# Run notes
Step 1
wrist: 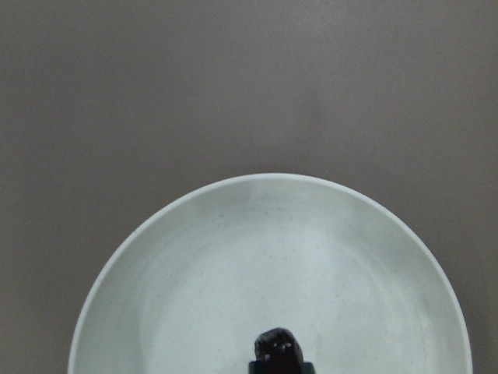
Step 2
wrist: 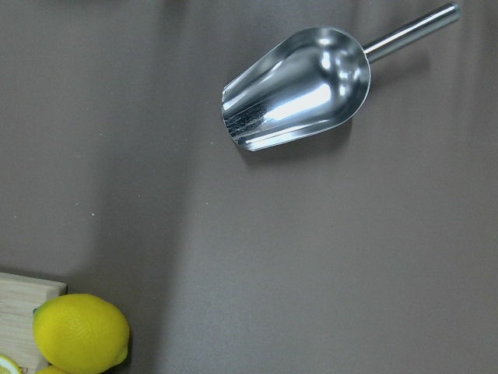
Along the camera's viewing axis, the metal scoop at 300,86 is 0.347 m out.
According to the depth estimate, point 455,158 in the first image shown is 0.222 m from the camera.
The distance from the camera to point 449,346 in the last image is 0.381 m.
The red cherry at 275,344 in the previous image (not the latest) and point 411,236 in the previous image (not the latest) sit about 0.092 m from each other.
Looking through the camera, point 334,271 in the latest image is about 0.378 m away.
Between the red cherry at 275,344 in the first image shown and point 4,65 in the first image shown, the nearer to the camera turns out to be the red cherry at 275,344 in the first image shown.
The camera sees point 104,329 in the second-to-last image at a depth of 0.180 m.
